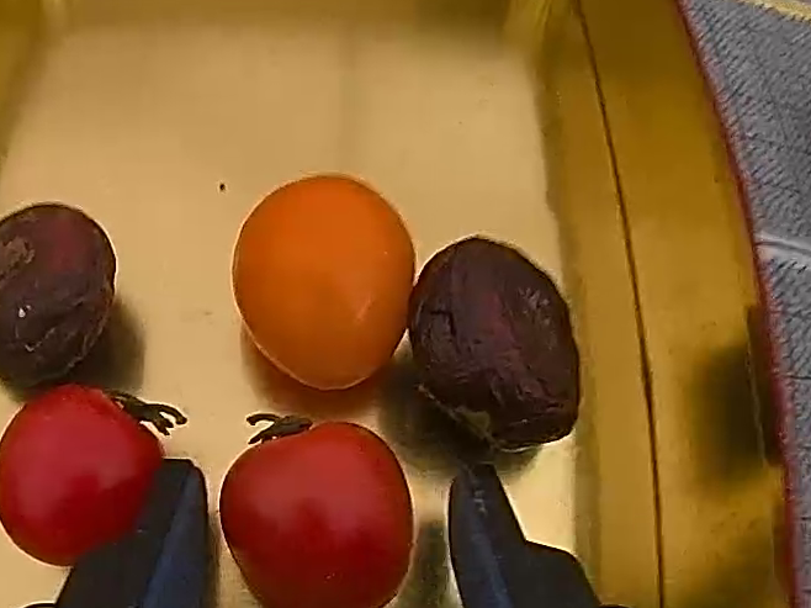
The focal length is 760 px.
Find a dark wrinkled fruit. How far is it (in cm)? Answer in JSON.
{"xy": [493, 343], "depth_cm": 12.3}
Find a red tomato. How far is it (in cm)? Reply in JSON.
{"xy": [316, 509], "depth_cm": 11.2}
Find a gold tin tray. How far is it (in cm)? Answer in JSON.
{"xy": [150, 9], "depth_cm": 19.8}
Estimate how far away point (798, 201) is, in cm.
18.1
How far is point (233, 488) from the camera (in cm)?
11.7
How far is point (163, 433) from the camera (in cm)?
14.5
